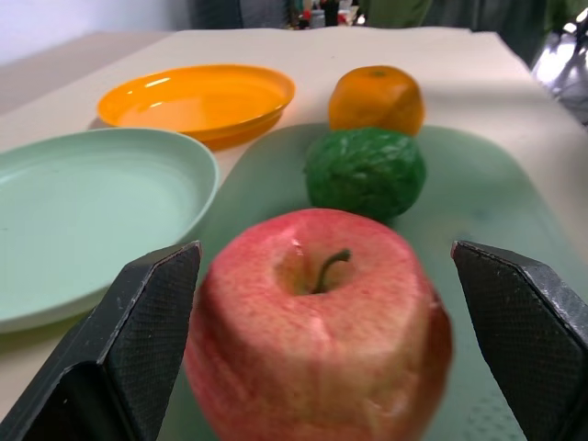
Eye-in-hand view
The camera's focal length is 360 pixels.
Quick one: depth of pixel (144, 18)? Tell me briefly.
Close to 89.1 centimetres.

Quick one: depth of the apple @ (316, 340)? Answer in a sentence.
It's 8.0 centimetres away.

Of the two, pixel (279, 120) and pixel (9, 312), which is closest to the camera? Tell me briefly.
Closer: pixel (9, 312)

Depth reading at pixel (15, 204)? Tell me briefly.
Roughly 24.3 centimetres.

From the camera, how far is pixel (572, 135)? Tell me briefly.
Maybe 29.8 centimetres.

